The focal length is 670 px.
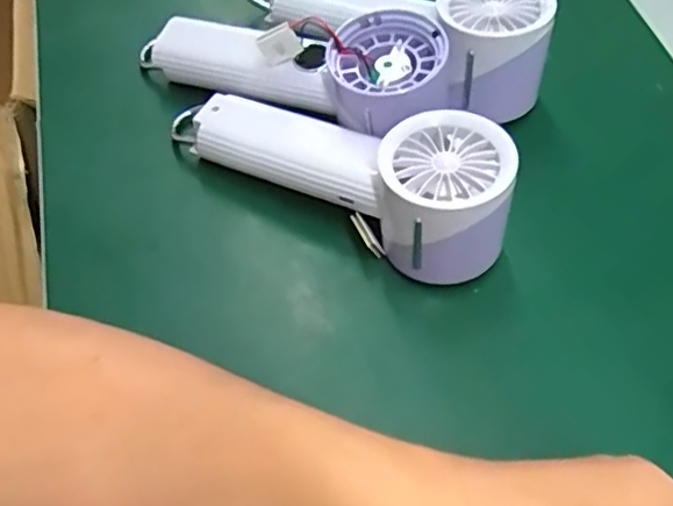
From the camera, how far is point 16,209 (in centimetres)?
41.5

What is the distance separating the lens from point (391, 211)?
1.038ft

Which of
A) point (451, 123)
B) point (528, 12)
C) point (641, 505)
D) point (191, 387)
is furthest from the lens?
point (528, 12)

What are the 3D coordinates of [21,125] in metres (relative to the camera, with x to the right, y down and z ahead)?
(-0.207, -0.084, 0.435)

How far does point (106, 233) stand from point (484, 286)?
0.201 metres

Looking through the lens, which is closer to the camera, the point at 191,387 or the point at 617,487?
the point at 617,487

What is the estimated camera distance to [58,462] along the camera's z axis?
0.759 feet

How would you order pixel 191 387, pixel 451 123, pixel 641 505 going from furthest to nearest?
1. pixel 451 123
2. pixel 191 387
3. pixel 641 505

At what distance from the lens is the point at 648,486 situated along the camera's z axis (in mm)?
224

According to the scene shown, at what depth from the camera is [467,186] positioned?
0.306 meters

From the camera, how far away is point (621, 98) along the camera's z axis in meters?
0.413

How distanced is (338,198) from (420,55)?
3.53 inches

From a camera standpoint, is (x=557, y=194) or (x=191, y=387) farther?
(x=557, y=194)

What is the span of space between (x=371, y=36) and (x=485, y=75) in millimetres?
65

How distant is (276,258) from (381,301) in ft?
0.203

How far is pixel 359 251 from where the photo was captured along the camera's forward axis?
1.149ft

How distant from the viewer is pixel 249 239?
0.363 meters

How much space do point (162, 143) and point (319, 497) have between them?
240mm

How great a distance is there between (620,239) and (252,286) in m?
0.198

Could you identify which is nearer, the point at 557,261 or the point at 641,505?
the point at 641,505

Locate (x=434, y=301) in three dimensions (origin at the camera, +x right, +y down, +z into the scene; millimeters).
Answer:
(49, 25, 337)

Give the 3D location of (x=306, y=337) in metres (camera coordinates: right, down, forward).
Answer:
(-0.015, 0.043, 0.339)

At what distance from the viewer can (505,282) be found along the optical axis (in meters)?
0.342
